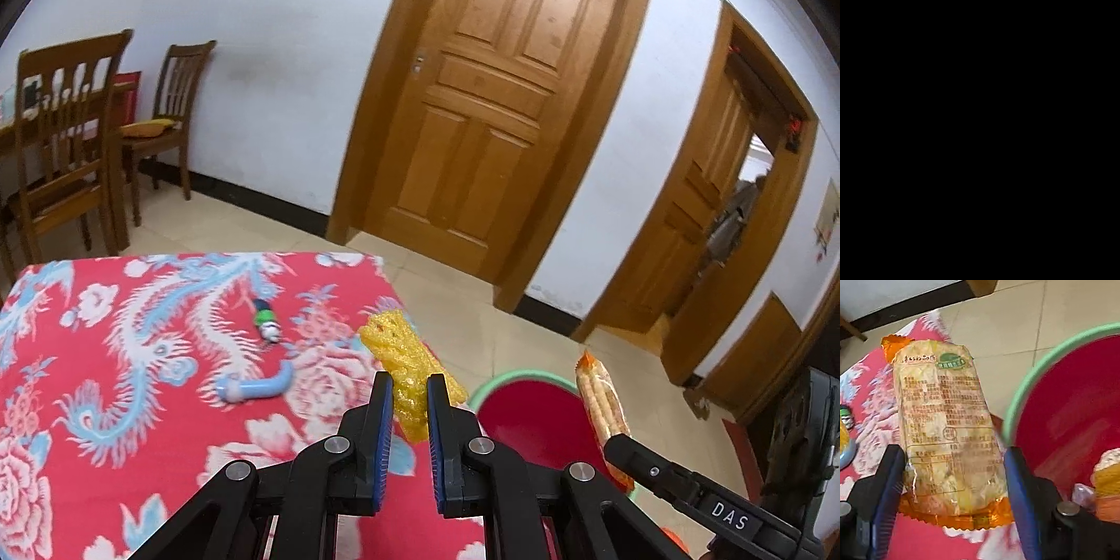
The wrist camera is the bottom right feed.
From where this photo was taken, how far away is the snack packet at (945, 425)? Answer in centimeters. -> Around 11.8 cm
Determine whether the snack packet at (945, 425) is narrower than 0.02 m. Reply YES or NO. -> NO
